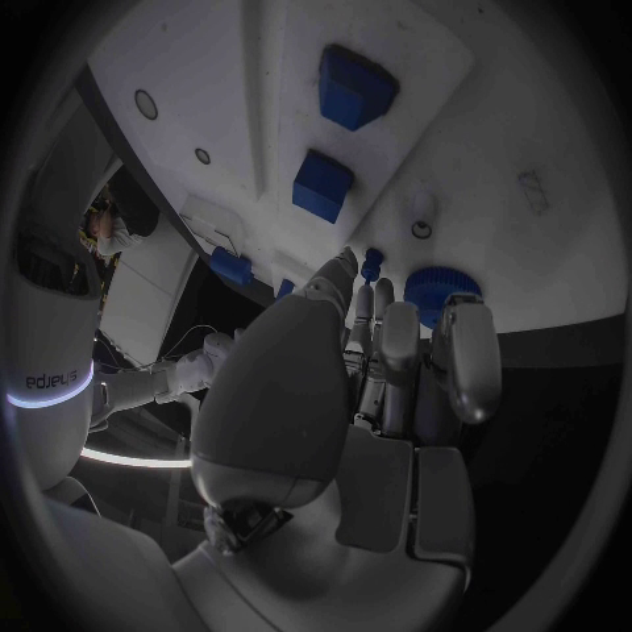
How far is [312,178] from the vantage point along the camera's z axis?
0.067 metres

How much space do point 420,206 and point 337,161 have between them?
1.63 inches

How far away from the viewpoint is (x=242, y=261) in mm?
242

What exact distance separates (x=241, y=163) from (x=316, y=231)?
61mm

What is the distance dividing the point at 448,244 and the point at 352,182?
0.207 feet

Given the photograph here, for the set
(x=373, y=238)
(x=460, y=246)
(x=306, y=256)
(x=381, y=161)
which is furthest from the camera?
(x=306, y=256)

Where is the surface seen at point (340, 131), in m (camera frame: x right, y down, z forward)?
(0.008, -0.056, 0.054)

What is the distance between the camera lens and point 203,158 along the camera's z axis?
0.283 ft

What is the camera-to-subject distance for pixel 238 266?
0.239 metres

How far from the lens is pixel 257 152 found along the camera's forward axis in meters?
0.080

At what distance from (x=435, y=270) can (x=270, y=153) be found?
119mm

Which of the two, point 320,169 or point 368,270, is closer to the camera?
point 320,169

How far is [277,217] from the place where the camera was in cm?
13.6

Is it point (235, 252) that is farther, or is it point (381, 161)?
point (235, 252)

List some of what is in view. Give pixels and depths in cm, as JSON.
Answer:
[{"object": "small blue peg", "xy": [373, 263], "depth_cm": 12.5}]

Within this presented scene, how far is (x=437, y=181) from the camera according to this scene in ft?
0.197

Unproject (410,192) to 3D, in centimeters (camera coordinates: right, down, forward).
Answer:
(4.4, -4.8, 7.3)

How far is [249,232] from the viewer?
0.175 meters
